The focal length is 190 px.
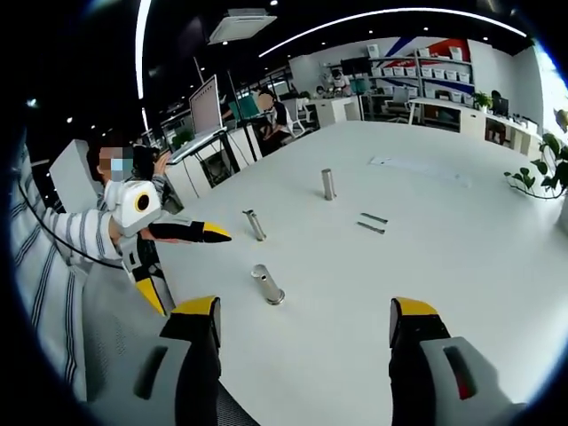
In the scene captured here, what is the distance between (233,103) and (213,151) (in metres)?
0.583

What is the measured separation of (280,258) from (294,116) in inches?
104.23

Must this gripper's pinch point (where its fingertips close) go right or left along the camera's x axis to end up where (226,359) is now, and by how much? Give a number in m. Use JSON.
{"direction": "left", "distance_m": 0.091}

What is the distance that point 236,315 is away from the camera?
230mm

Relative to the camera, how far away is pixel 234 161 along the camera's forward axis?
953 millimetres

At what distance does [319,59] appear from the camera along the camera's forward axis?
13.527 ft

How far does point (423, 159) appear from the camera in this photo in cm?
45.6

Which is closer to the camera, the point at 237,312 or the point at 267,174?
the point at 237,312

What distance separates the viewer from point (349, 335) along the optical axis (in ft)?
0.581

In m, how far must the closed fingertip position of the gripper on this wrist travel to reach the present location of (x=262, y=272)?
0.087

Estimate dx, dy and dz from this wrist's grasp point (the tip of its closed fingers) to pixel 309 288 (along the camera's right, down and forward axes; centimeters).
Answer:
(1.4, 3.6, 11.8)

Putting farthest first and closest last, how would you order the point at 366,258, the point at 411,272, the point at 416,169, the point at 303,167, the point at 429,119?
the point at 429,119, the point at 303,167, the point at 416,169, the point at 366,258, the point at 411,272

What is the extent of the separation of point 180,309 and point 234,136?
7.215 ft

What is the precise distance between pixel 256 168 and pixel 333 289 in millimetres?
570

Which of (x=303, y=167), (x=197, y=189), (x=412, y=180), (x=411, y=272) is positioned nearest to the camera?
(x=411, y=272)

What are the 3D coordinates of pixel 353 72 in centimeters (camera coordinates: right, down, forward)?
(120.1, -301.2, 291.5)

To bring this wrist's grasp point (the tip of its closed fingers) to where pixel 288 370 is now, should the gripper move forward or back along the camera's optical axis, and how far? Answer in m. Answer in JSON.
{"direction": "forward", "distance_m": 0.032}

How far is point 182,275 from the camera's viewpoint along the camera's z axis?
0.316 meters

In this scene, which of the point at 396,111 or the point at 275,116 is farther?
the point at 396,111

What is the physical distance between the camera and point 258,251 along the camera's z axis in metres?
0.327

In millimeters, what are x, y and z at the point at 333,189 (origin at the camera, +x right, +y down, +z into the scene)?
(79, -58, 388)

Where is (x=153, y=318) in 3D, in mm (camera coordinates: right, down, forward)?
(-239, 169, 212)

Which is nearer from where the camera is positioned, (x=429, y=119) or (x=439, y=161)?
(x=439, y=161)

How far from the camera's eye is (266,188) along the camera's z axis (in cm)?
52.0

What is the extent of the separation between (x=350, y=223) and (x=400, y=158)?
0.331m

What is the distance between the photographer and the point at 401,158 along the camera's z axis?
489 millimetres

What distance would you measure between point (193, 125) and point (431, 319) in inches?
44.70
